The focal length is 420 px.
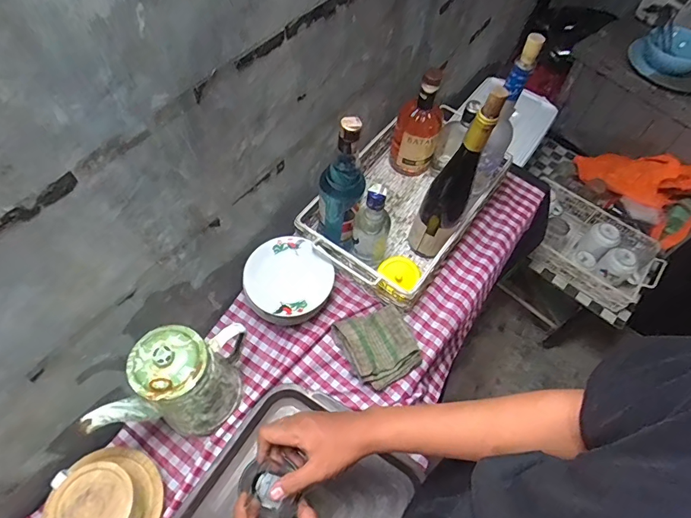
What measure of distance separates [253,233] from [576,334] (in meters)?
1.288

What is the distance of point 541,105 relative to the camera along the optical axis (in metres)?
1.268

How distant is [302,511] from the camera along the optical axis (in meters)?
0.462

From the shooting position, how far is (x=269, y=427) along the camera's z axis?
1.611 ft

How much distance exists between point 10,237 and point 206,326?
1.330 feet

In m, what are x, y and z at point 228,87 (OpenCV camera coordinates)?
(-0.135, -0.198, 0.486)

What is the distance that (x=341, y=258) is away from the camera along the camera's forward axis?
29.03 inches

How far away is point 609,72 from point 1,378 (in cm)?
160.1

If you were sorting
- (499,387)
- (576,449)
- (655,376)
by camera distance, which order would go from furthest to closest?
(499,387) → (576,449) → (655,376)

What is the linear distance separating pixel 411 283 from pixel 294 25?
1.473 ft

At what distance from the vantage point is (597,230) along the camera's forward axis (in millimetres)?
1196

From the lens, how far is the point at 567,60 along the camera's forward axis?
4.661 ft

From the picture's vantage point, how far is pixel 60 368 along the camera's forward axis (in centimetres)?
51.1

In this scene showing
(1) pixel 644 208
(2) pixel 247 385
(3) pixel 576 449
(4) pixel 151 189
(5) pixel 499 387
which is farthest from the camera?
(5) pixel 499 387

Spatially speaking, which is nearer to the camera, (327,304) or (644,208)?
(327,304)

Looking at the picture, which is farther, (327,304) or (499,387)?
(499,387)

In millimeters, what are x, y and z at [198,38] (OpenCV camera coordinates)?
(-145, -218, 416)

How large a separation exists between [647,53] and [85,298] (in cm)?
152.4

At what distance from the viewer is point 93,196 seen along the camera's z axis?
41.8 cm

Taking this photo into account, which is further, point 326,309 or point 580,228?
point 580,228

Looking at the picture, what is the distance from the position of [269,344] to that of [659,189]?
133.9cm

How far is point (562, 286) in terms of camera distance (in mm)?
1241

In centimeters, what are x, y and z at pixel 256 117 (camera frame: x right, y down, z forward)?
(-11.8, -18.7, 55.7)
